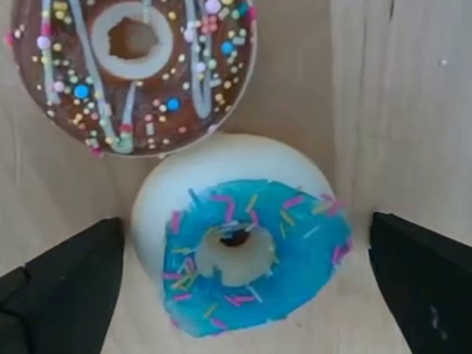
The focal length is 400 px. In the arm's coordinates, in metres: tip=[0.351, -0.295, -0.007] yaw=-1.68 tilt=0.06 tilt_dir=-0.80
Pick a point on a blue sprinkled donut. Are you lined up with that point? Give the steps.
Blue sprinkled donut: at (238, 239)
Going straight down, the gripper lands at: (242, 225)
Gap right in the image ≈ -0.002 m
Gap up in the image ≈ 0.002 m
Image right, in the arm's axes = (cos(yaw), sin(yaw)) = (cos(-1.68), sin(-1.68)) = (-0.109, -0.994)
Image up, in the arm's axes = (-sin(yaw), cos(yaw)) = (0.994, -0.109)
Move = gap right · image right + gap up · image up = -0.002 · (-0.109, -0.994) + 0.002 · (0.994, -0.109) = (0.002, 0.002) m
New position = tip + move = (0.351, -0.295) + (0.002, 0.002) = (0.353, -0.293) m
Length of the move = √(0.002² + 0.002²) = 0.003 m
Lined up (within 0.02 m)? 0.003 < 0.02, so yes
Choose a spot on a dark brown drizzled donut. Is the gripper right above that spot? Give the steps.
Dark brown drizzled donut: at (130, 40)
Going straight down, the gripper lands at: (242, 225)
Gap right in the image ≈ -0.026 m
Gap up in the image ≈ 0.048 m
Image right, in the arm's axes = (cos(yaw), sin(yaw)) = (cos(-1.68), sin(-1.68)) = (-0.109, -0.994)
Image up, in the arm's axes = (-sin(yaw), cos(yaw)) = (0.994, -0.109)
Move = gap right · image right + gap up · image up = -0.026 · (-0.109, -0.994) + 0.048 · (0.994, -0.109) = (0.051, 0.021) m
New position = tip + move = (0.351, -0.295) + (0.051, 0.021) = (0.402, -0.274) m
Length of the move = √(0.051² + 0.021²) = 0.055 m
Lined up (within 0.02 m)? 0.055 ≥ 0.02, so no
